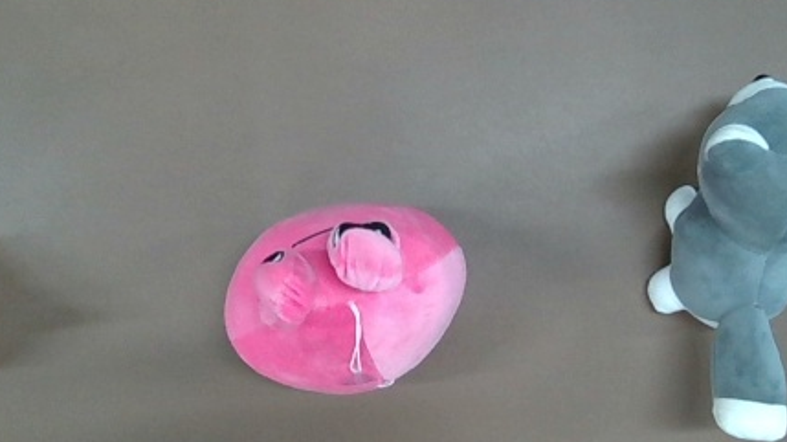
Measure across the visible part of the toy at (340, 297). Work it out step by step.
Real size ~ 17.5 cm
Endpoints: (228, 289), (456, 307)
Apparent size = sqrt((456 - 228)**2 + (307 - 289)**2) = 229 px
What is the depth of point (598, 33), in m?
0.625
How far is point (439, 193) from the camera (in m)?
0.632
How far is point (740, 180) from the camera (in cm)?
48.8
